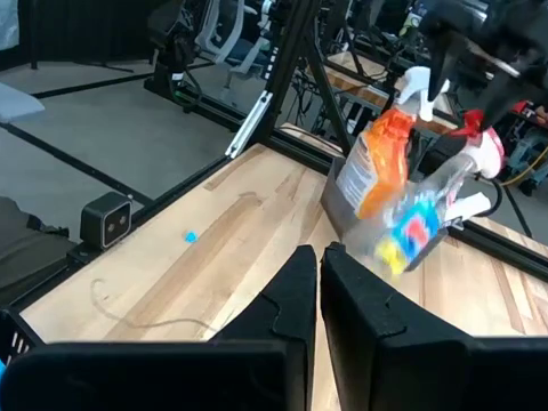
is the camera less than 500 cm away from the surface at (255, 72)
Yes

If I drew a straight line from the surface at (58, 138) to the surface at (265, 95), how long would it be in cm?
Around 178.6 cm.

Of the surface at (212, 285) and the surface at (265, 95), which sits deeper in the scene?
The surface at (265, 95) is more distant.

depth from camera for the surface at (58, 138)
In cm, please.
206.8 cm.

